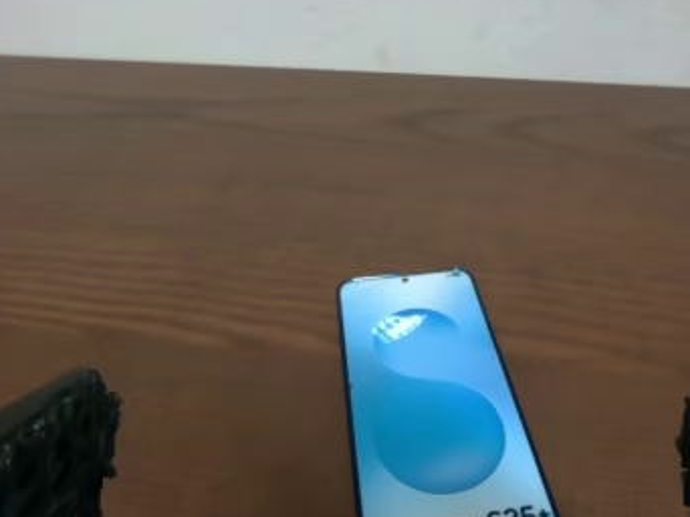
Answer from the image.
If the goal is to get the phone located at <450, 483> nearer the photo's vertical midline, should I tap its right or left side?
right

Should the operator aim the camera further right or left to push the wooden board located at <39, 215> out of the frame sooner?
right

